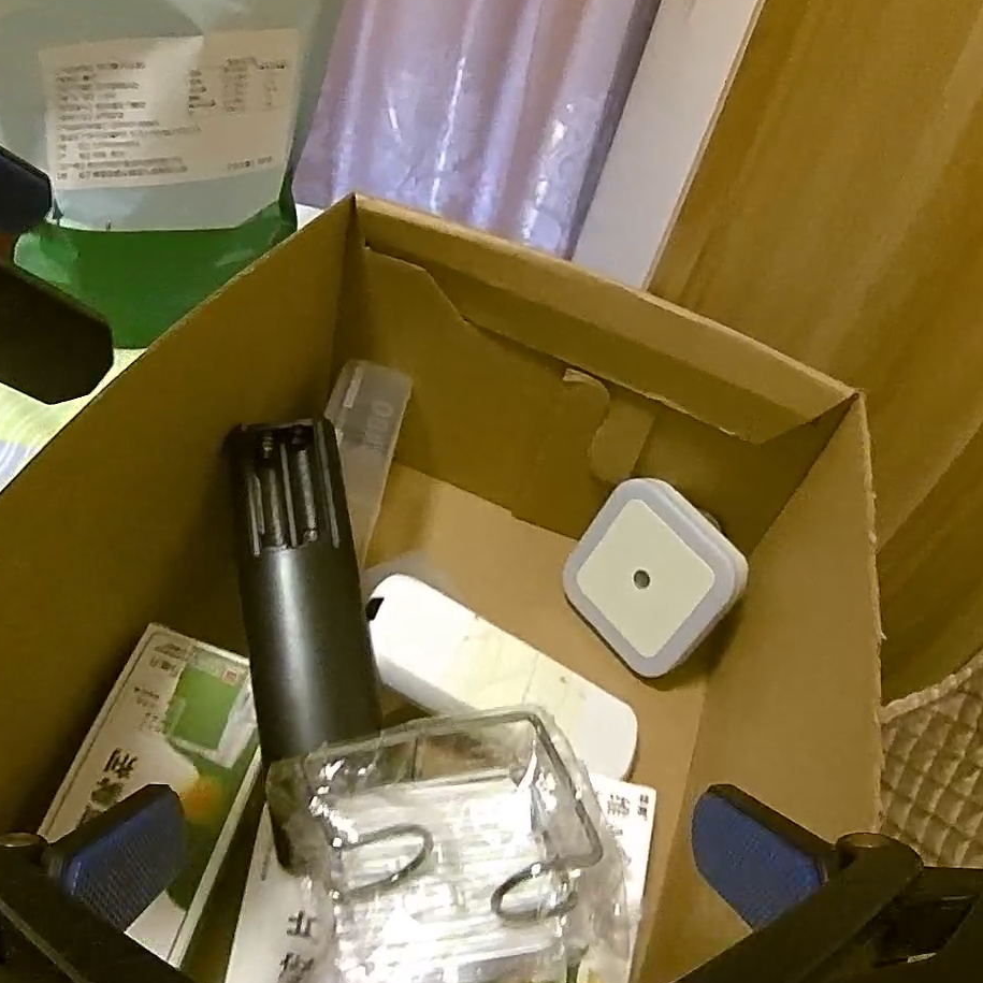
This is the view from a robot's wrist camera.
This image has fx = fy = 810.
The cardboard box near <555, 380> is the target; the vertical direction the clutter near <651, 575> needs to travel in the image is up.
For the clutter near <651, 575> to be centred across the width of the image, it must move to the left.
